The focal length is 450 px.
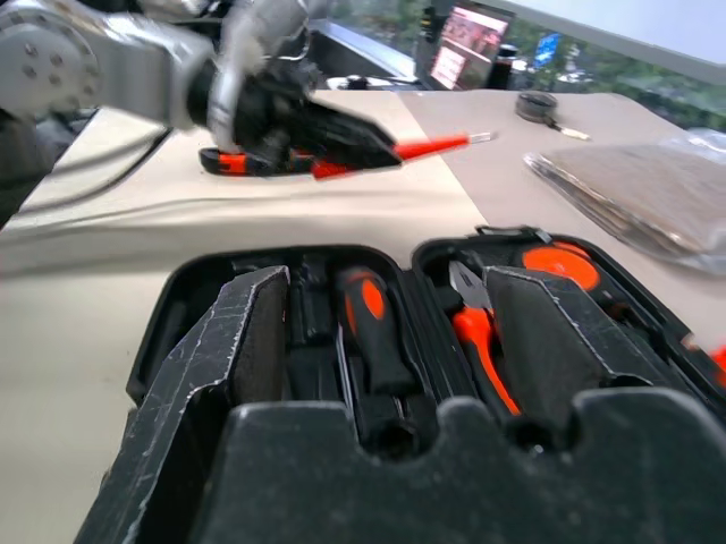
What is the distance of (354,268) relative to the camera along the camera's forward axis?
0.947ft

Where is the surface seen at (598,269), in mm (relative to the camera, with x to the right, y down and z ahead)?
(157, 2, 291)

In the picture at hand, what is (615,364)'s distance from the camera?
0.066m

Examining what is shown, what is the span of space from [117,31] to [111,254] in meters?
0.147

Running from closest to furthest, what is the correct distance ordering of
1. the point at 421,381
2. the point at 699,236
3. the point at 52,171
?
the point at 421,381 < the point at 699,236 < the point at 52,171

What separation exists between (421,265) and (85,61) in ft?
0.755

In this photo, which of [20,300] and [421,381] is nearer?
[421,381]

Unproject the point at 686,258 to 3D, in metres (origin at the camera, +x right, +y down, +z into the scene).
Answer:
(0.246, -0.006, 0.332)

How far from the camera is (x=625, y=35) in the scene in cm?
79.3

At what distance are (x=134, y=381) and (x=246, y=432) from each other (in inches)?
6.40

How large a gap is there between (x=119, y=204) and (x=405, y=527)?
39.0 centimetres

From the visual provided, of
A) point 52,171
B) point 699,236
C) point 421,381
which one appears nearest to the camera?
point 421,381

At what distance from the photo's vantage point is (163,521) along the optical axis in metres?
0.062

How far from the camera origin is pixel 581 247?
12.28 inches

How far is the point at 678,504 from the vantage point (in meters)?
0.051

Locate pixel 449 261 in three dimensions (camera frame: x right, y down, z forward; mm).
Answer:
(60, -4, 299)

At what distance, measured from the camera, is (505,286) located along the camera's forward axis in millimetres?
100

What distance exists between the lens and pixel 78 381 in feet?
0.765

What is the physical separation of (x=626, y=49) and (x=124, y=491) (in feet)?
3.211

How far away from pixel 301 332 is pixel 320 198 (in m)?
0.178

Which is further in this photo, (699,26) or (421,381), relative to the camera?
(699,26)

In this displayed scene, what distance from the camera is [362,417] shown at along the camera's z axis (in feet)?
0.671

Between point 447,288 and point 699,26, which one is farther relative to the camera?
point 699,26
